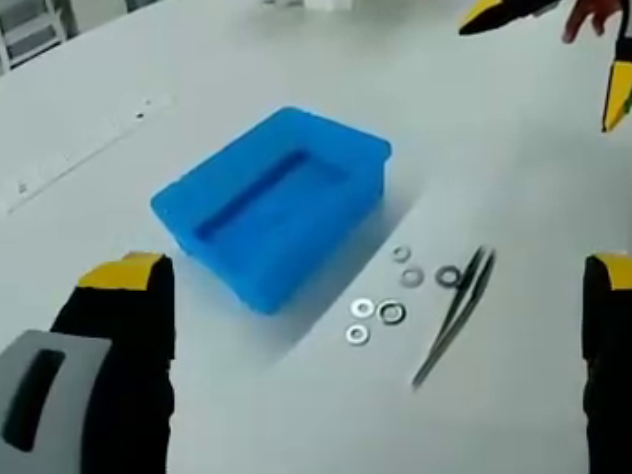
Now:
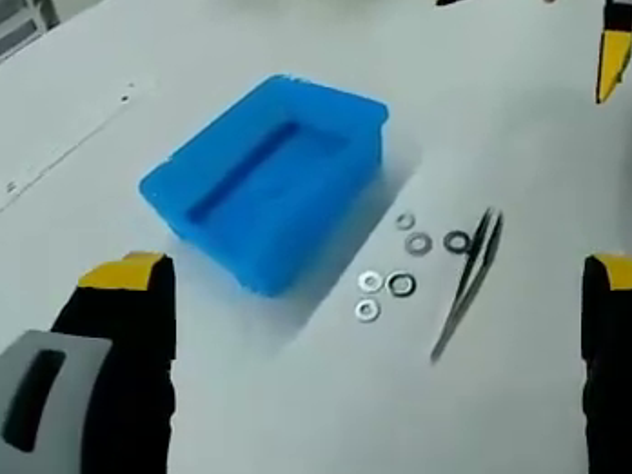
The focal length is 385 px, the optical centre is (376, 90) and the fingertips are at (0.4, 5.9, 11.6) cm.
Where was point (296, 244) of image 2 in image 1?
[296, 267]
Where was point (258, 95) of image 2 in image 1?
[270, 124]
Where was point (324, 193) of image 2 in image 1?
[324, 222]
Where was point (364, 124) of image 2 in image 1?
[367, 159]
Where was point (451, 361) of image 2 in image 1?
[435, 387]
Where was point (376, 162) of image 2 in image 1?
[378, 195]
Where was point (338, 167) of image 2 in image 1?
[340, 198]
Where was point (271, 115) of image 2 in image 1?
[281, 144]
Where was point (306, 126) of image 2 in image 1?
[313, 156]
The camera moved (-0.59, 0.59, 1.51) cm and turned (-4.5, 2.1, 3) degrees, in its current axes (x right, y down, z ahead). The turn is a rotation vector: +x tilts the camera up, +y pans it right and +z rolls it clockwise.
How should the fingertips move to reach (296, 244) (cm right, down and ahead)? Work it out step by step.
Match in image 1: (296, 267)
Lens distortion: too large to triangulate
Depth: about 22.7 cm
Right of the camera: about -5.0 cm
Down from the camera: about 9.8 cm
From the fingertips = (right, down, depth) - fingertips = (-5.0, 9.8, 22.7) - (0.4, 5.9, 11.6) = (-5.4, 3.9, 11.1) cm
Between the fingers? no
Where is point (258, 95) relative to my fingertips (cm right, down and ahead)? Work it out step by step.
Match in image 1: (270, 124)
Lens distortion: small
Corrected for the turn = (270, 124) rotated by (4.5, -2.1, -3) degrees = (256, 100)
Shift in y = 100 - 95 = 5 px, too small to triangulate
Depth: about 32.8 cm
Right of the camera: about -10.3 cm
Down from the camera: about 0.4 cm
From the fingertips = (right, down, depth) - fingertips = (-10.3, 0.4, 32.8) - (0.4, 5.9, 11.6) = (-10.7, -5.5, 21.2) cm
Between the fingers? no
